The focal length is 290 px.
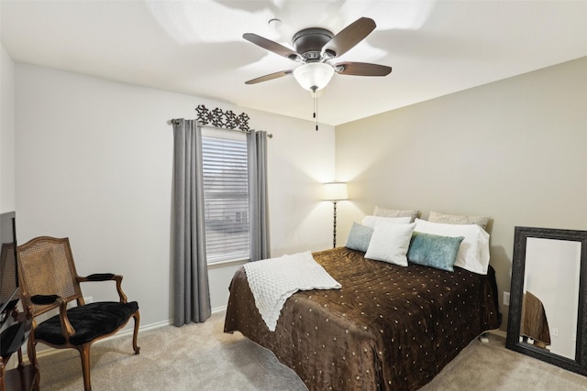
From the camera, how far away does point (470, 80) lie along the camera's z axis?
111 inches

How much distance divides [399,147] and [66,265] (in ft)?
12.5

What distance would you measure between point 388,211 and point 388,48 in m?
2.08

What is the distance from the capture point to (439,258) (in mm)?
2641

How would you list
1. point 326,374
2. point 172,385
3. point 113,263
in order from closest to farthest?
point 326,374 < point 172,385 < point 113,263

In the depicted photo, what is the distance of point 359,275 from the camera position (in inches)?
97.8

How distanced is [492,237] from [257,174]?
8.84 feet

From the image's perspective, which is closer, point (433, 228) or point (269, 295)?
point (269, 295)

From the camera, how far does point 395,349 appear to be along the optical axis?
5.53 feet

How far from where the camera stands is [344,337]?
1668mm

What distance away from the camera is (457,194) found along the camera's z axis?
3184 millimetres

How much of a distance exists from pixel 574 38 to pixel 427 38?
42.3 inches

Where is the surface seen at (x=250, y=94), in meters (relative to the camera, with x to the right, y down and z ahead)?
(-0.48, -1.13, 3.20)

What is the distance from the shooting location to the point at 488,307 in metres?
2.60

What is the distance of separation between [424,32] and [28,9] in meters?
2.49

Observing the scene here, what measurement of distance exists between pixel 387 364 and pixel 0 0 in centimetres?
300

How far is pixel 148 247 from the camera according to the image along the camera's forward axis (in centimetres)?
297

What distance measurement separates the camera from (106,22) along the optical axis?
6.01 ft

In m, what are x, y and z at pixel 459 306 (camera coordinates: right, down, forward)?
(1.31, 0.88, 2.26)

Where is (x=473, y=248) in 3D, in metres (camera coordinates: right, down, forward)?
(1.69, 0.50, 2.67)

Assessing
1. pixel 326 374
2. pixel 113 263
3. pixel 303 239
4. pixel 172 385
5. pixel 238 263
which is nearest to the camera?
pixel 326 374

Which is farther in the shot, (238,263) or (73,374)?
(238,263)
